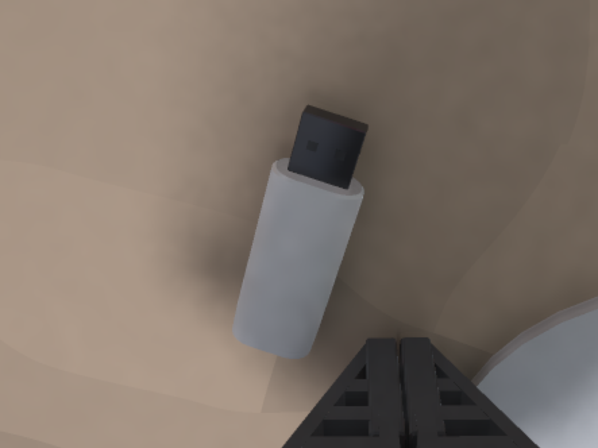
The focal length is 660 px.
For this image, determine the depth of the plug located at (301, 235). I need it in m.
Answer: 0.126
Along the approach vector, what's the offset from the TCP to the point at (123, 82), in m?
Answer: 0.012
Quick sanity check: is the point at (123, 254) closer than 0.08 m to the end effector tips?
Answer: yes
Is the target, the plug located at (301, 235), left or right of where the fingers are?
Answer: left
